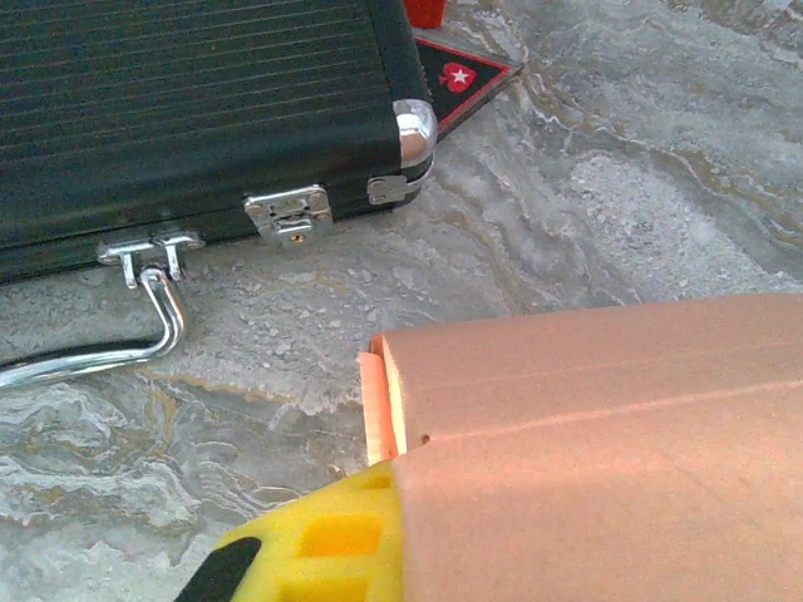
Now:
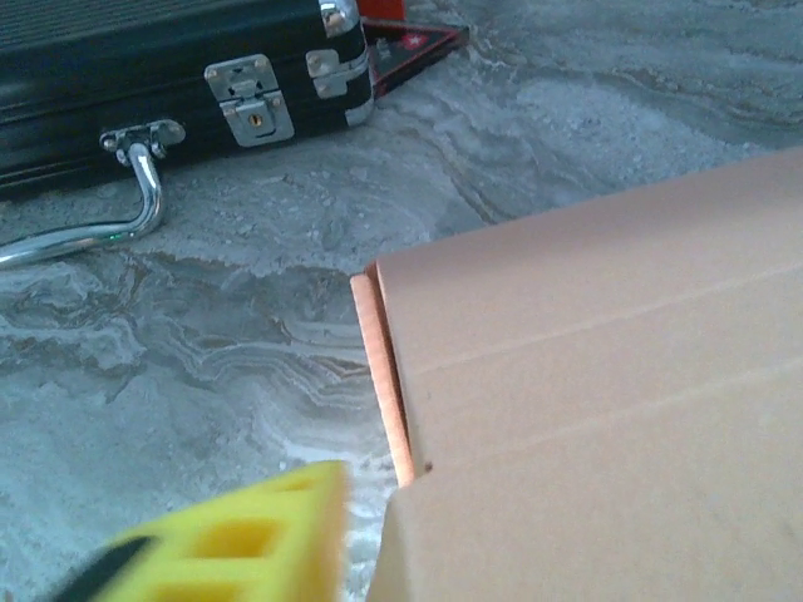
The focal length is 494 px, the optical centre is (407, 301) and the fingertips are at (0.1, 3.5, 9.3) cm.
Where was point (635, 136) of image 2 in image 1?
[684, 250]
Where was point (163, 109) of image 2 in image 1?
[183, 227]
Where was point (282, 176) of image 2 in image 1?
[315, 272]
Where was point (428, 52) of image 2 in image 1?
[476, 98]
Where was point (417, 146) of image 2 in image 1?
[465, 241]
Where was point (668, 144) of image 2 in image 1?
[712, 266]
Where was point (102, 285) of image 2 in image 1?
[125, 418]
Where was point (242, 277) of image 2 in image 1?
[291, 415]
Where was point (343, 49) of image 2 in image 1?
[413, 173]
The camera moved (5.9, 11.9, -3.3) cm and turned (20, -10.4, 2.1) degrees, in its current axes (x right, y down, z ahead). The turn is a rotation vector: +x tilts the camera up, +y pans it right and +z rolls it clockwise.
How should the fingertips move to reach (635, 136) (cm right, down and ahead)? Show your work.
In image 1: (684, 250)
Lens distortion: small
With the camera's turn undone = (684, 250) rotated by (-20, 10.4, -2.1) degrees = (827, 417)
Parallax in y = 417 - 136 = 281 px
Pixels from centre = 417 - 301 = 116 px
Depth = (focal length * move down - pixels from centre * move ahead) / parallax = (494 * 11.9 - 116 * (-3.3)) / 281 = (5878.6 - (-382.8)) / 281 = 6261.4 / 281 = 22.3 cm
Right of the camera ≈ 10.4 cm
Down from the camera ≈ -7.6 cm
From the fingertips = (right, down, depth) - fingertips = (10.4, -7.6, 22.3) - (0.1, 3.5, 9.3) = (10.3, -11.1, 13.0) cm
Between the fingers? no
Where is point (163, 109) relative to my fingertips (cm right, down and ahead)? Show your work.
In image 1: (183, 227)
Lens distortion: small
With the camera's turn undone = (183, 227) rotated by (-20, 10.4, -2.1) degrees = (283, 407)
Parallax in y = 407 - 109 = 298 px
Pixels from centre = 407 - 301 = 106 px
Depth = (focal length * move down - pixels from centre * move ahead) / parallax = (494 * 11.9 - 106 * (-3.3)) / 298 = (5878.6 - (-349.8)) / 298 = 6228.4 / 298 = 20.9 cm
Right of the camera = (x - centre x) * depth / focal length = (163 - 407) * 20.9 / 494 = -10.3 cm
Down from the camera = (y - centre y) * depth / focal length = (109 - 301) * 20.9 / 494 = -8.1 cm
From the fingertips = (right, down, depth) - fingertips = (-10.3, -8.1, 20.9) - (0.1, 3.5, 9.3) = (-10.4, -11.6, 11.6) cm
Between the fingers? no
